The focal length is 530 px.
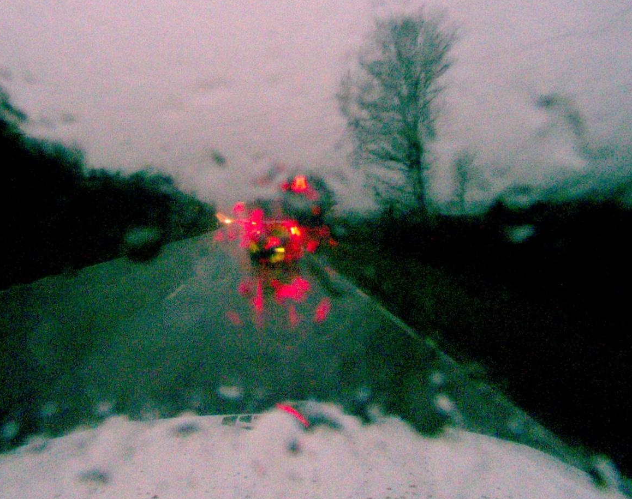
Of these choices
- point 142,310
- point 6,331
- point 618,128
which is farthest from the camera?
point 618,128

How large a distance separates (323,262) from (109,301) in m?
9.58

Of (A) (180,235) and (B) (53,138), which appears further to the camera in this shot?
(A) (180,235)

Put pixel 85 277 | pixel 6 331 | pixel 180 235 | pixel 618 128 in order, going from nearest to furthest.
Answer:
pixel 6 331 < pixel 618 128 < pixel 85 277 < pixel 180 235

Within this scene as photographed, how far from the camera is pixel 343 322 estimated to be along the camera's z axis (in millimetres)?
7770

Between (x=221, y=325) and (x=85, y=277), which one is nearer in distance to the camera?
(x=221, y=325)

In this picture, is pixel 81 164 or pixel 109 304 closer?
pixel 109 304

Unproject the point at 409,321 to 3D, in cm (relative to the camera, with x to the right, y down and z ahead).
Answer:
(137, 105, 826)

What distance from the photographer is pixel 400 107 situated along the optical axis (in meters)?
32.5

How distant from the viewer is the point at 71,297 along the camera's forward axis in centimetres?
1028

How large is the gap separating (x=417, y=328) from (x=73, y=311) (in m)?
5.45

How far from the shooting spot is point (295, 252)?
16.7 metres

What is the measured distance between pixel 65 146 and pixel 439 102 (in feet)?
84.9

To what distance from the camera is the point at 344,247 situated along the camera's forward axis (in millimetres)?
23582

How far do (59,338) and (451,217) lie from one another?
1849cm

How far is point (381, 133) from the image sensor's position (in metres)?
34.9

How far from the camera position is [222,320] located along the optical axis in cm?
784

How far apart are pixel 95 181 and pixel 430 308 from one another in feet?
109

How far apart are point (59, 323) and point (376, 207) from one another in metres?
24.9

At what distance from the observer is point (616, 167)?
39.5 ft

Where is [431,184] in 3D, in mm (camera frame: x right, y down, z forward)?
(7236, -4132, 34614)

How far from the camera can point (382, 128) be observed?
34761 millimetres

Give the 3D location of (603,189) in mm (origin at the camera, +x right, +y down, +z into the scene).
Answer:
(6056, -1296, 11948)
